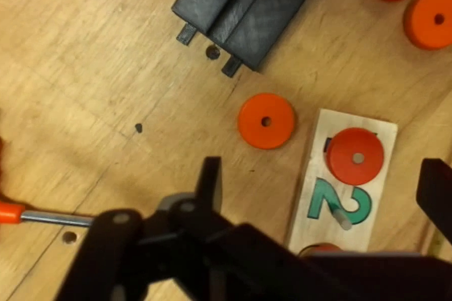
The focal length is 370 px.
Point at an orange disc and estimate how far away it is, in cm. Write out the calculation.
Position in the image: (267, 116)
Opposite edges: (238, 121), (295, 121)
Apparent size = 295 - 238 = 57 px
True size ≈ 3.7 cm
Depth = focal length · true size / apparent size = 370 · 3.7 / 57 = 24.0 cm
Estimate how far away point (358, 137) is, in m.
0.232
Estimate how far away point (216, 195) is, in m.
0.137
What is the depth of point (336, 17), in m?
0.242
